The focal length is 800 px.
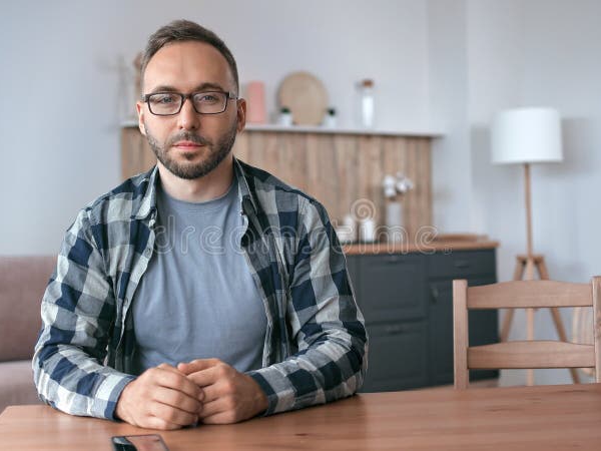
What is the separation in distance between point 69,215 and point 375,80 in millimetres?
2076

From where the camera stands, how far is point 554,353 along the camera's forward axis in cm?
174

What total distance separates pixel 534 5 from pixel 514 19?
0.51 feet

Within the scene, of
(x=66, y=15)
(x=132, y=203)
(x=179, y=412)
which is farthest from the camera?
(x=66, y=15)

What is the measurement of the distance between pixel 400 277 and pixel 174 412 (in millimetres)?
3342

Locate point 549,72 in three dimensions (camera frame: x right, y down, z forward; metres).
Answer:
(1.49, -0.91, 4.80)

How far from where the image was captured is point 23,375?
10.3 ft

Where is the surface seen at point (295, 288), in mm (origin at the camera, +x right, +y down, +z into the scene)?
(-9, 121, 1553)

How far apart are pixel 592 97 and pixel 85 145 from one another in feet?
9.18

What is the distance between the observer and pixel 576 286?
5.87 ft

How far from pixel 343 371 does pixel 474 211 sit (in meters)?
3.71

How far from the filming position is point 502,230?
4.95 meters

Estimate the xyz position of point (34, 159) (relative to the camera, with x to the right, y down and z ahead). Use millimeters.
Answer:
(-1341, -331, 4055)

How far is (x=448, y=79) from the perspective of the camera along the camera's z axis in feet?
16.6

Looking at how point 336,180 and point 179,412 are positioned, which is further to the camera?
point 336,180

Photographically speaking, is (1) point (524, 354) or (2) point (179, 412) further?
(1) point (524, 354)

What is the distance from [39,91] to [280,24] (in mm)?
1464

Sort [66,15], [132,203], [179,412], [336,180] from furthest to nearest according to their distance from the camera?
1. [336,180]
2. [66,15]
3. [132,203]
4. [179,412]

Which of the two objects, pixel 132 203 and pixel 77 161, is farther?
pixel 77 161

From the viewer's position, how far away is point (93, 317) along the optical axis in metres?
1.47

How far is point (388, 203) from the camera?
16.3 feet

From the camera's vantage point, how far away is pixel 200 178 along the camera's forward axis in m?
1.59

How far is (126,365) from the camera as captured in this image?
5.02 ft
